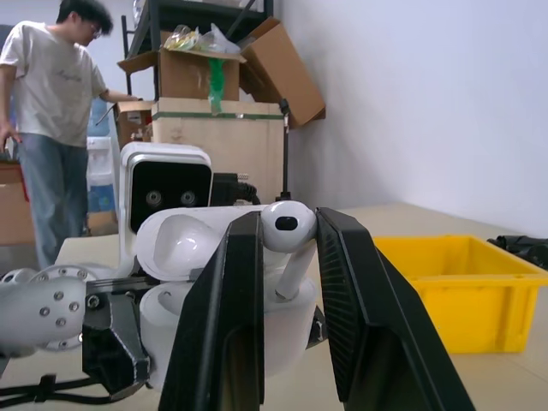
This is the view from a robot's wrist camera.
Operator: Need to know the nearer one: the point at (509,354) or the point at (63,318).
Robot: Should be the point at (63,318).
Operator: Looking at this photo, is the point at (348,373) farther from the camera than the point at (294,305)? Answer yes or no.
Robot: No.
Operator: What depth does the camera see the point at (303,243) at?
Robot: 9.5 centimetres or so.
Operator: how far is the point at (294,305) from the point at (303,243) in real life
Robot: ~2.4 centimetres
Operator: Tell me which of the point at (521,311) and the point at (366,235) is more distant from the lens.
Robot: Farther: the point at (521,311)
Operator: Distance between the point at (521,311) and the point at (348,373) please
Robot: Around 34.9 centimetres.
